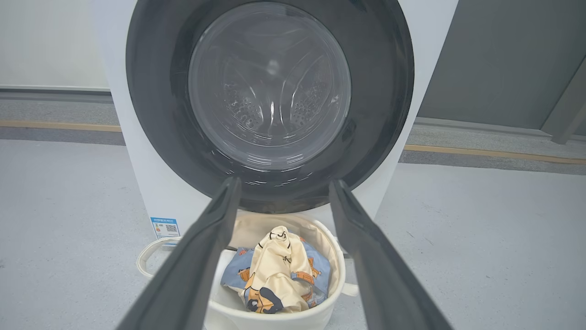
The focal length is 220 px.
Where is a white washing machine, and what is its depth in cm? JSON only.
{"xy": [267, 90], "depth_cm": 44.9}
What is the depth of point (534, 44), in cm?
129.9
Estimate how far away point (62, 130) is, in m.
1.098
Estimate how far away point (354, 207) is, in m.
0.085
